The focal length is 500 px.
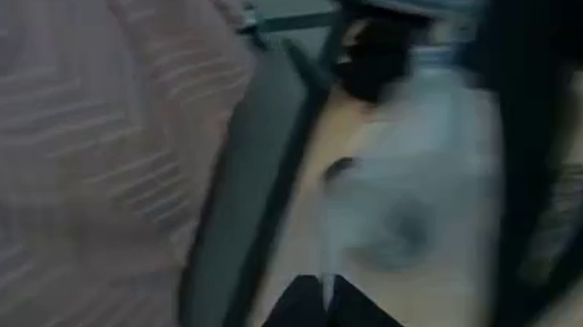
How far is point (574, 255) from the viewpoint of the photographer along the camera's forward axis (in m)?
0.11

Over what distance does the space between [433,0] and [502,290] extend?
0.08 meters

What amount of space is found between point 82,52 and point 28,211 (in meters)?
0.34

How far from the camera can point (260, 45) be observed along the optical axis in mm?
1820

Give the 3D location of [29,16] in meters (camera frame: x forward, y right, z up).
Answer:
(0.942, -0.489, 0.274)

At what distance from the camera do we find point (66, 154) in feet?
3.31

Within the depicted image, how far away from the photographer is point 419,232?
1.447 ft

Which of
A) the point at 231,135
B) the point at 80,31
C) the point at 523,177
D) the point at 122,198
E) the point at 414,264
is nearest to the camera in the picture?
the point at 523,177

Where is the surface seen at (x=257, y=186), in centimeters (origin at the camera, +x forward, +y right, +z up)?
(142.4, -9.7, -6.8)

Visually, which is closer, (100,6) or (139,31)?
(100,6)

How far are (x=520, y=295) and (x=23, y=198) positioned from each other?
985mm

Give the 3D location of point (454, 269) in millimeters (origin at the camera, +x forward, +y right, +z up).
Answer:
(431, 142, -93)

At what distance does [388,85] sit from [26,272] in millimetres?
769

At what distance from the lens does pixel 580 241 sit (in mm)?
110

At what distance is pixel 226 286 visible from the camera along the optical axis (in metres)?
1.28

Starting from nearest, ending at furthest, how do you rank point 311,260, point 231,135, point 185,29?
point 311,260 < point 185,29 < point 231,135

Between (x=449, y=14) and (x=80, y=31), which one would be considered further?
(x=80, y=31)

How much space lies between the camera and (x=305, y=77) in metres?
0.61

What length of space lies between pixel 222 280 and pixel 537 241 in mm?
1246

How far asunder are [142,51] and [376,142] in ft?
2.77

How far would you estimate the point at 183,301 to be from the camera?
51.38 inches

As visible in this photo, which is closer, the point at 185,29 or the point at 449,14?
the point at 449,14

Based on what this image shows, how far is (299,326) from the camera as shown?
0.252ft
